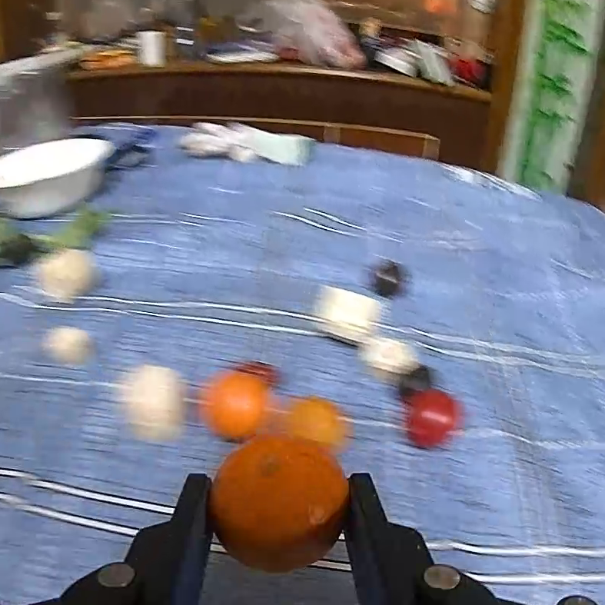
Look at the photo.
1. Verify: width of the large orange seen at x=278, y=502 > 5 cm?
No
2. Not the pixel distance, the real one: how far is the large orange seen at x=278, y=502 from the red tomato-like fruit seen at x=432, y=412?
Best guess: 13.1 cm.
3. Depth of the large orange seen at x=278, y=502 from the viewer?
The large orange seen at x=278, y=502 sits about 9.7 cm away.
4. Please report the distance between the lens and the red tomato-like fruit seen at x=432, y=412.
Depth: 20.7 cm.
